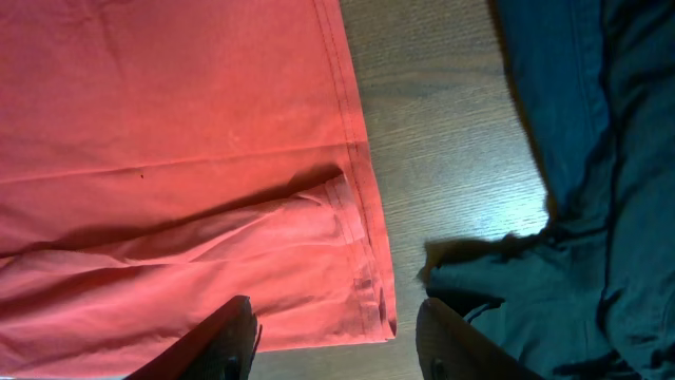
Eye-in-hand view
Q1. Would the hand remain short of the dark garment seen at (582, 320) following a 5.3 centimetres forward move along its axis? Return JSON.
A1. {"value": true}

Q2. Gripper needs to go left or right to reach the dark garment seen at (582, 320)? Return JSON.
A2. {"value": "right"}

